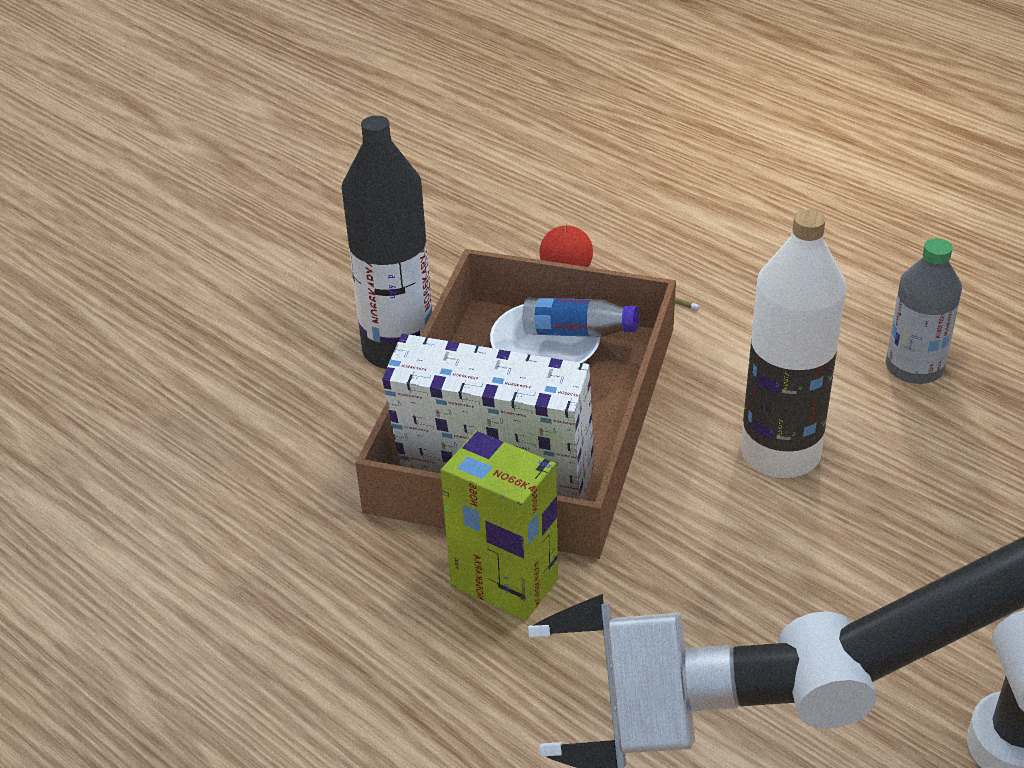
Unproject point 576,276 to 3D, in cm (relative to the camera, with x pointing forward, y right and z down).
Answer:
(179.1, 7.7, -12.8)

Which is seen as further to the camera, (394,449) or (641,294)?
(641,294)

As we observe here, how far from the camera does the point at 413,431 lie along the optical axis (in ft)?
5.122

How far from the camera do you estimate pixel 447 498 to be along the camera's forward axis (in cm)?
143.2

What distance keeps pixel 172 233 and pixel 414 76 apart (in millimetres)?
494

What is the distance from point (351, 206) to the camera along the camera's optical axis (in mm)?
1633

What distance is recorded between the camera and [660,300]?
178.0 cm

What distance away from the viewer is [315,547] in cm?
156.6

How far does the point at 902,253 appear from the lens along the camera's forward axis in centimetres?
191.1

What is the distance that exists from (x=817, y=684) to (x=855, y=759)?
249mm

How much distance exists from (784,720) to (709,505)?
0.912 feet

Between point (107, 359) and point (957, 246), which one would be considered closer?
point (107, 359)

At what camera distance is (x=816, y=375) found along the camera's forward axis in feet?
5.011

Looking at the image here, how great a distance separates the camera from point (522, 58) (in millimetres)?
2306

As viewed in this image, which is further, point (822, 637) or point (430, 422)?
point (430, 422)

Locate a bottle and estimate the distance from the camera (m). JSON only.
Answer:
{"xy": [577, 317], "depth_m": 1.724}

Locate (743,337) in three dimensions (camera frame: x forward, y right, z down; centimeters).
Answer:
(179.7, 27.7, -5.6)

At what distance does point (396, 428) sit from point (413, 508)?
86 mm
